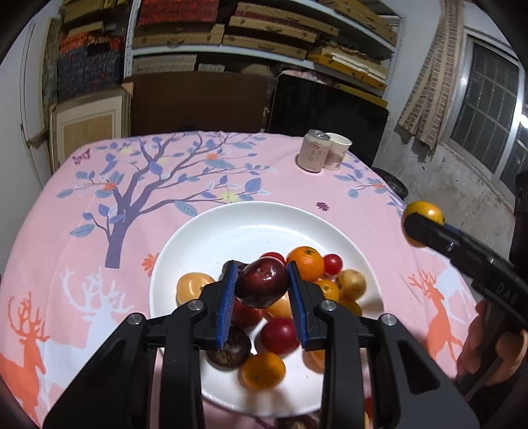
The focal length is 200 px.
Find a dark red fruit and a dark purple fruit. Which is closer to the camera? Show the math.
Dark red fruit: pixel (277, 335), depth ≈ 15.0 cm
Dark purple fruit: pixel (263, 282), depth ≈ 10.0 cm
Comparison: 10.0 < 15.0
Answer: dark purple fruit
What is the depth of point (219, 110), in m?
1.091
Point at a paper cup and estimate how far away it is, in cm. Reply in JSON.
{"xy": [342, 143], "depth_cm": 44.0}
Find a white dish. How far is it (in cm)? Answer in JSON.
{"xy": [239, 231], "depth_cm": 26.4}
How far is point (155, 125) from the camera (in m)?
1.010
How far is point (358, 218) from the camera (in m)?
0.364
